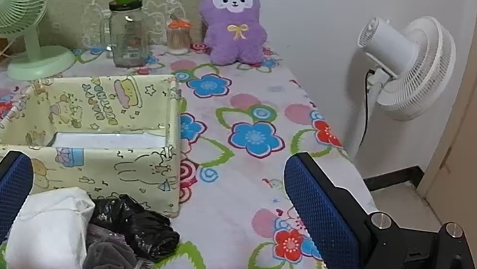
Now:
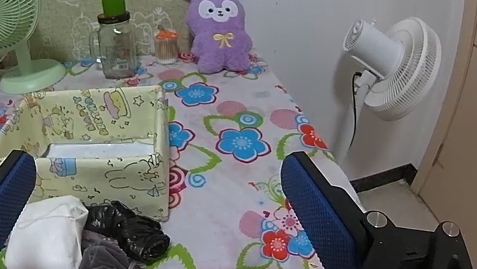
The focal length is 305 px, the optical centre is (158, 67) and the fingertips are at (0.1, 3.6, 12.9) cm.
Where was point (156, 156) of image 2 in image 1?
[170, 148]
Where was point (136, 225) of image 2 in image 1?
[144, 220]
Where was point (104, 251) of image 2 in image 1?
[110, 248]
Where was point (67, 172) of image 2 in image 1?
[74, 162]
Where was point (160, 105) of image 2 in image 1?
[174, 95]
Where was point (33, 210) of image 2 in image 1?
[37, 202]
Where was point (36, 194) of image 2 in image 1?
[40, 185]
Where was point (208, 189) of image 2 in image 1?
[220, 185]
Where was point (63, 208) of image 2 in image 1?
[69, 201]
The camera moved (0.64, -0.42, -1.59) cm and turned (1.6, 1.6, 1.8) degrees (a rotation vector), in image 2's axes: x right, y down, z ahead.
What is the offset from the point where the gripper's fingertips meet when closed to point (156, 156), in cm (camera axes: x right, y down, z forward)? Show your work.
Same point in image 1: (170, 148)
Lens distortion: small
With the camera's turn undone = (170, 148) rotated by (-1.6, -1.6, -1.8) degrees = (164, 157)
Disparity in x = 164 - 156 = 8 px, too small to triangulate
Estimated depth ≈ 27.7 cm
Right of the camera ≈ -0.1 cm
Down from the camera ≈ 8.3 cm
From the fingertips = (right, down, depth) - fingertips = (-0.1, 8.3, 27.7) - (0.1, 3.6, 12.9) = (-0.2, 4.7, 14.8) cm
Is that point where the fingertips would close? no
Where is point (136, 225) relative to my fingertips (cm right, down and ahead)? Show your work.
Same point in image 1: (144, 220)
Lens distortion: too large to triangulate
Estimated depth ≈ 26.8 cm
Right of the camera ≈ -2.1 cm
Down from the camera ≈ 15.3 cm
From the fingertips = (right, down, depth) - fingertips = (-2.1, 15.3, 26.8) - (0.1, 3.6, 12.9) = (-2.2, 11.7, 13.9) cm
Is that point where the fingertips would close? no
